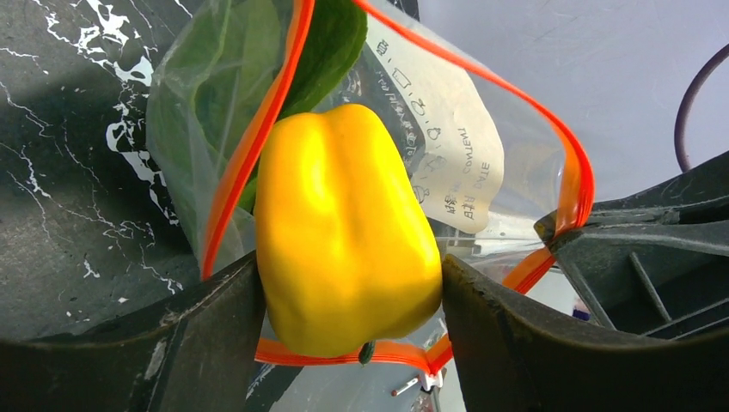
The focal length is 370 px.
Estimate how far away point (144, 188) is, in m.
0.286
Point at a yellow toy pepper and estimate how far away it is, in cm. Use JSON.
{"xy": [347, 255], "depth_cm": 11.5}
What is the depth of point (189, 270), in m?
0.326
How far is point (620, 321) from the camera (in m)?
0.169
